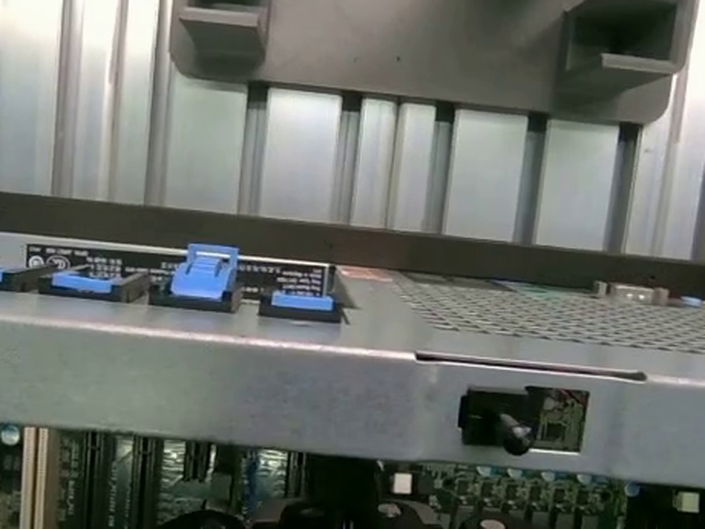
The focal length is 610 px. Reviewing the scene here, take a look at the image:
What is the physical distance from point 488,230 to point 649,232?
72mm

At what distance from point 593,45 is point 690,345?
0.530ft

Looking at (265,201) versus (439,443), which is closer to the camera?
(439,443)

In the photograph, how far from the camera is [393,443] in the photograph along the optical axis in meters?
0.093

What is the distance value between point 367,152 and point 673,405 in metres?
0.185

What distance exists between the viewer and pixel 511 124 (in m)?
0.266

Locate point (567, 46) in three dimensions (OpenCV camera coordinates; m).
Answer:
(0.087, -0.088, 0.251)

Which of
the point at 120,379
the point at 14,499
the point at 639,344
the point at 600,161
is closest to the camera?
the point at 120,379

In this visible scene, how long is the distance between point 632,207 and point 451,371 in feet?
0.700

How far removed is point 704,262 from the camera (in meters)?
0.277

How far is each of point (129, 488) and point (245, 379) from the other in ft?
0.609

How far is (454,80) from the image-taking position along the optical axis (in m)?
0.258

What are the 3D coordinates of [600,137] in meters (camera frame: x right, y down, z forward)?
(0.107, -0.055, 0.270)

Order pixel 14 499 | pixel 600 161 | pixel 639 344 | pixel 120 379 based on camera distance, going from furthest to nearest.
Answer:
1. pixel 600 161
2. pixel 14 499
3. pixel 639 344
4. pixel 120 379

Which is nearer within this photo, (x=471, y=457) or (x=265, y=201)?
(x=471, y=457)

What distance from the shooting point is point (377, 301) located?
15.1cm

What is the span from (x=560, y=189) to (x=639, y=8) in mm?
75

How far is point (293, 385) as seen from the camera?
3.58 inches

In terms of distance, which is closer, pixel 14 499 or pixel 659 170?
pixel 14 499

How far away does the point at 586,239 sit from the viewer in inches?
10.67

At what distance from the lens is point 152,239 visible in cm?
24.0

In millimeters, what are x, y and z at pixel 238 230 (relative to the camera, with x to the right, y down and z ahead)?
(-46, -14, 241)

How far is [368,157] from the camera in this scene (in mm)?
262
